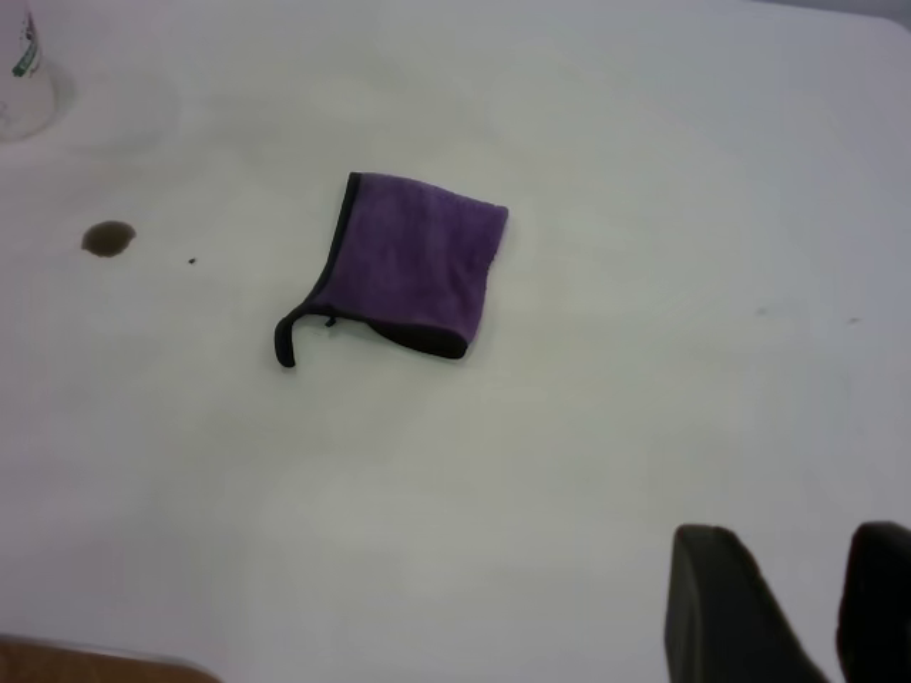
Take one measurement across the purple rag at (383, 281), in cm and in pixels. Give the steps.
True size ≈ 10.7 cm
Opposite edges: (324, 266), (481, 308)
Size in pixels = sqrt((481 - 324)^2 + (308 - 266)^2) = 163 px
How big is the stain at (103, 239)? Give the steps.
True size ≈ 3.1 cm
Opposite edges: (83, 239), (131, 239)
Size in pixels = 131 - 83 = 48 px
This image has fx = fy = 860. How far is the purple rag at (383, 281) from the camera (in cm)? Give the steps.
Distance = focal length * true size / size in pixels = 860 * 10.7 / 163 = 56.5 cm
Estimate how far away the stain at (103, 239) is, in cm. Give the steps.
Distance = focal length * true size / size in pixels = 860 * 3.1 / 48 = 55.5 cm
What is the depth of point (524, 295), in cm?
56.9
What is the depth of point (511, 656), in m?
0.452
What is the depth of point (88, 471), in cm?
49.6
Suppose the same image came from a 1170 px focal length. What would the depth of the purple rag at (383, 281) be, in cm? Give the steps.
Distance = focal length * true size / size in pixels = 1170 * 10.7 / 163 = 76.8 cm
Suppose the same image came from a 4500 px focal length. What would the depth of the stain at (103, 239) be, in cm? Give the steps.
Distance = focal length * true size / size in pixels = 4500 * 3.1 / 48 = 290.6 cm
